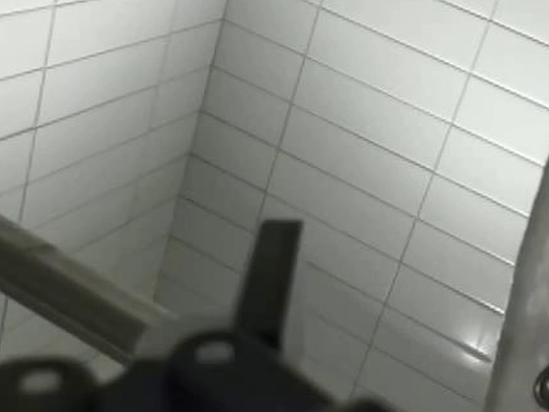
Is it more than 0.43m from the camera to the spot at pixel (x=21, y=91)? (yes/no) Yes
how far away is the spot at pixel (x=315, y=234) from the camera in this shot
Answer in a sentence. As far as I can tell, the spot at pixel (x=315, y=234) is 1.41m from the camera.
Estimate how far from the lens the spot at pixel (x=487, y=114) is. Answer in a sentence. In camera coordinates, the spot at pixel (x=487, y=114) has a depth of 1.21m.
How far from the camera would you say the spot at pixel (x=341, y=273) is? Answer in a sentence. The spot at pixel (x=341, y=273) appears at a camera distance of 1.41m.
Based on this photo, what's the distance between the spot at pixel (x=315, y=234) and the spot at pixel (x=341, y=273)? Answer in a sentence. The distance from the spot at pixel (x=315, y=234) to the spot at pixel (x=341, y=273) is 0.07m.
